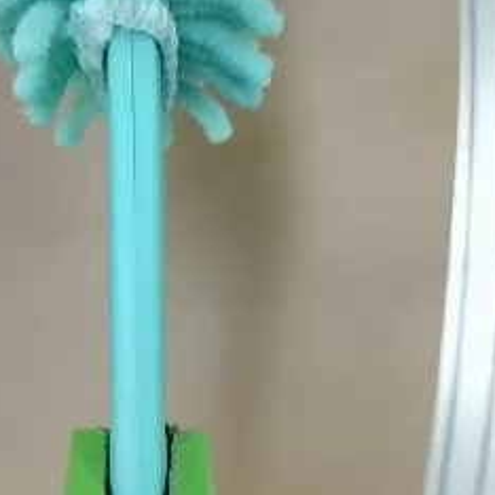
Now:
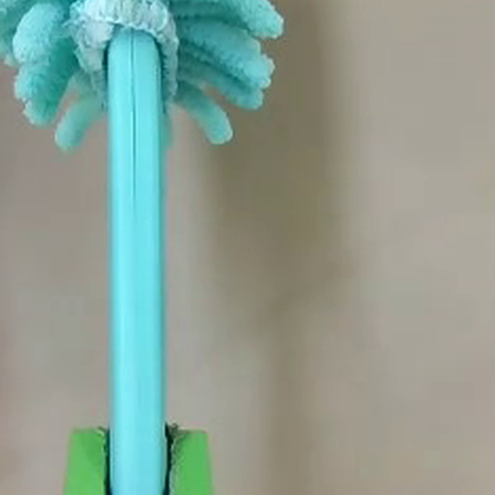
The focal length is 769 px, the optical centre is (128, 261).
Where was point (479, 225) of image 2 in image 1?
[378, 135]
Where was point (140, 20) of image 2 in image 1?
moved
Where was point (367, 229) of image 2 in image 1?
[271, 122]
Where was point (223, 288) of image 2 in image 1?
hidden
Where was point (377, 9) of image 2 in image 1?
out of view
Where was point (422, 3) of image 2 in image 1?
out of view
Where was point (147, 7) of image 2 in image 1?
moved
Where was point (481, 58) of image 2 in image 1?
out of view
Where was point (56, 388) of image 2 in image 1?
out of view
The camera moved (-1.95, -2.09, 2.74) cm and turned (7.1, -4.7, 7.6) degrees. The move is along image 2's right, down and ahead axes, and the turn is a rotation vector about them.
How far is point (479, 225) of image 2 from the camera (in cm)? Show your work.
Same point in image 1: (378, 135)
Lens distortion: too large to triangulate
Depth by eye ≈ 38.2 cm
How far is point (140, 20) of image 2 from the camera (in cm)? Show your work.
Same point in image 1: it moved, so can't triangulate
Depth by eye ≈ 12.6 cm
